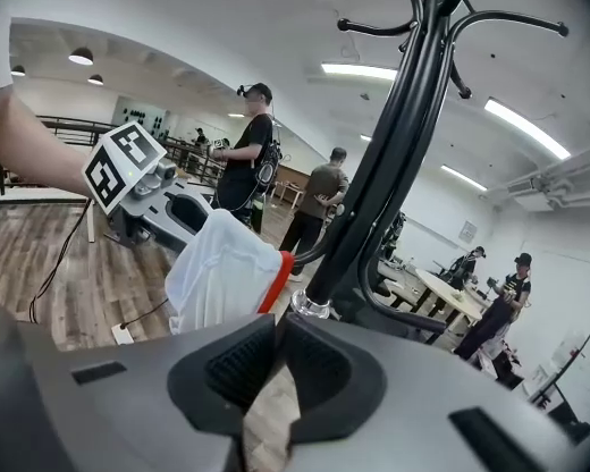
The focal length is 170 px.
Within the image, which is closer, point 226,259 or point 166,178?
point 226,259

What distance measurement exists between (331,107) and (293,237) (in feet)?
13.659

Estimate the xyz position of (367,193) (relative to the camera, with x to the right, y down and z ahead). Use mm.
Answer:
(69, -40, 155)

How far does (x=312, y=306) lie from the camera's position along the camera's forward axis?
192 millimetres

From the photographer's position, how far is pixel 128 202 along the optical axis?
0.145 metres

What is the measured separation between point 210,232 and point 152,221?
0.097 meters

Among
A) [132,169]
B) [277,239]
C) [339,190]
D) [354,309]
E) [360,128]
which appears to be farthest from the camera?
[360,128]

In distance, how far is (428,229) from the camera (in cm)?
448.4

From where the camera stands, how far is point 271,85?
8.828 ft

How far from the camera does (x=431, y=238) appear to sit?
4.456m

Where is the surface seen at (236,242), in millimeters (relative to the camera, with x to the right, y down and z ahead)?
(-52, 6, 147)

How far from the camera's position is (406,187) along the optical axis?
0.146 meters

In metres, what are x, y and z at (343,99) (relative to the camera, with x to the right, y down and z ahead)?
(1.218, -3.277, 3.434)

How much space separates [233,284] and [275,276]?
0.042 metres

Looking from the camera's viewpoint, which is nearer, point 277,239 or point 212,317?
point 212,317

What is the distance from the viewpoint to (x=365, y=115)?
3.725m

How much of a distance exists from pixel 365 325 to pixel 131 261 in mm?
1910

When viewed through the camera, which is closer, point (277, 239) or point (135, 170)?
point (135, 170)

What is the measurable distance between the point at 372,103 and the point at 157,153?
4559 mm

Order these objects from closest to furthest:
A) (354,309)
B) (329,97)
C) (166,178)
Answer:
1. (166,178)
2. (354,309)
3. (329,97)

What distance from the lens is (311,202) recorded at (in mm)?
1773

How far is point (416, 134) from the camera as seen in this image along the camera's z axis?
130 millimetres
